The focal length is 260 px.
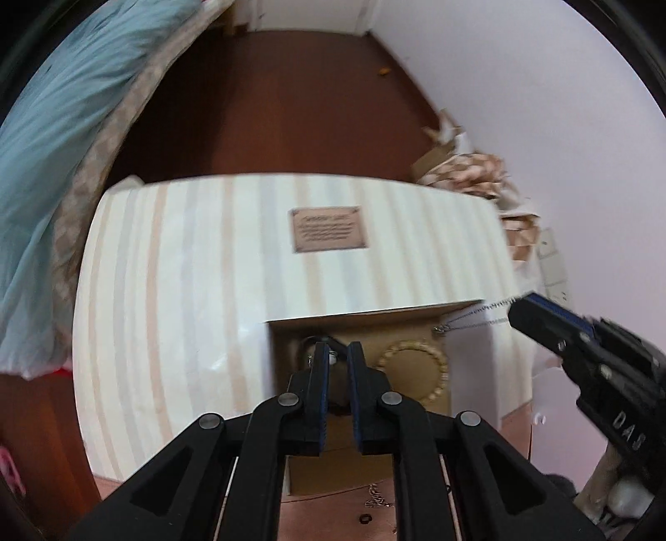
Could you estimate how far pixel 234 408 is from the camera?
0.625 ft

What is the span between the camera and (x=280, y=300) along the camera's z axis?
22.6 centimetres

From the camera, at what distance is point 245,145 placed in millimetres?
798

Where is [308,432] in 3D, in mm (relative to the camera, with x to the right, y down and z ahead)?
(-8, 46, 69)

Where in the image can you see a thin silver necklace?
[474,318]

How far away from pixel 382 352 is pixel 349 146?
2.909 ft

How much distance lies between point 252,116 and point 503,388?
114.8 centimetres

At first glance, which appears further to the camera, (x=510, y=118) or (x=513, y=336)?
(x=510, y=118)

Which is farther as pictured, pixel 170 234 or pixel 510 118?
pixel 510 118

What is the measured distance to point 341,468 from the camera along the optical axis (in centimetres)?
15.9

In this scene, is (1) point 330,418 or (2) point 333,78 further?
(2) point 333,78

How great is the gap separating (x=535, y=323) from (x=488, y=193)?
64.1 centimetres

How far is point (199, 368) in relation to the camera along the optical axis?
19.4 centimetres

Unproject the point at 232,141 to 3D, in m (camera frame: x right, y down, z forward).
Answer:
(-0.378, -0.528, 0.794)

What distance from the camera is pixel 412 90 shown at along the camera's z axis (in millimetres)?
1092

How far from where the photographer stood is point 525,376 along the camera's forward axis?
0.845ft

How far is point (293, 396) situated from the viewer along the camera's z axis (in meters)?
0.081

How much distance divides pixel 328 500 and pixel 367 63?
74.09 inches
